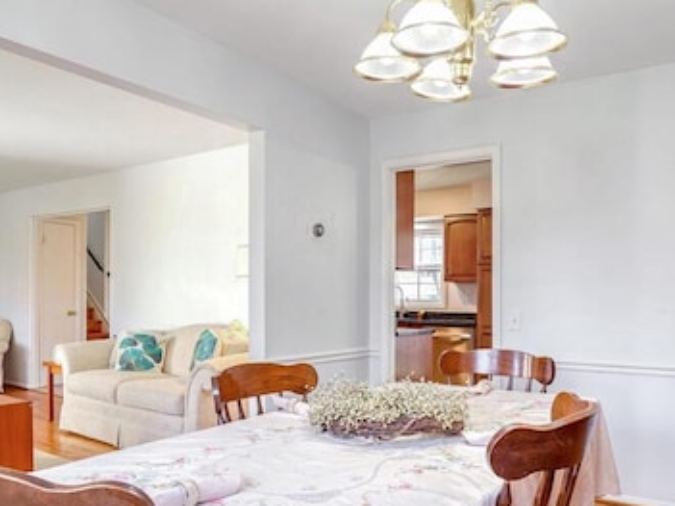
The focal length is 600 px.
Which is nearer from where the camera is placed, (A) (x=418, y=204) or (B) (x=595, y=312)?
(B) (x=595, y=312)

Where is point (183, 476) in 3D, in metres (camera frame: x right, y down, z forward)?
(-0.33, 0.48, 1.26)

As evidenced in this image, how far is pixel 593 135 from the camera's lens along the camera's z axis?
332 centimetres

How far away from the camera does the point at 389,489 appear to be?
1.17m

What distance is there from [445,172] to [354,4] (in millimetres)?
3943

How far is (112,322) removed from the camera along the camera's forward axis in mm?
6373

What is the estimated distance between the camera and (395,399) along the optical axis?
159 cm

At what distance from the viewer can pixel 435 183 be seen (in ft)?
22.7

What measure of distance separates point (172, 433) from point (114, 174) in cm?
338

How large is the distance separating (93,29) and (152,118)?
1964 millimetres

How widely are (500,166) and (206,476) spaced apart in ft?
9.46

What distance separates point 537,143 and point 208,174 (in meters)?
3.13

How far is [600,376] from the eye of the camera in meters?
3.20

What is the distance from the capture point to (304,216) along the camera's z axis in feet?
11.6

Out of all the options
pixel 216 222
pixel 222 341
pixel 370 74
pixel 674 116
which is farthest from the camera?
pixel 216 222

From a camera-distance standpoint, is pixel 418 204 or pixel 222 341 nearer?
pixel 222 341

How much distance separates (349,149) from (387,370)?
1488 mm

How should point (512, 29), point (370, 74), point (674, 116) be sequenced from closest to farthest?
point (512, 29) < point (370, 74) < point (674, 116)

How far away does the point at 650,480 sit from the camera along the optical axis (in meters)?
3.03

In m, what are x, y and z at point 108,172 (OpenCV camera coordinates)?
(-2.40, -0.83, 6.43)

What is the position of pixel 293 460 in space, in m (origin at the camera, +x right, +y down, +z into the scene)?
(-0.11, 0.50, 1.40)

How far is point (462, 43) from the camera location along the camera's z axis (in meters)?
1.57

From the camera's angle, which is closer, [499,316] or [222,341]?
[499,316]
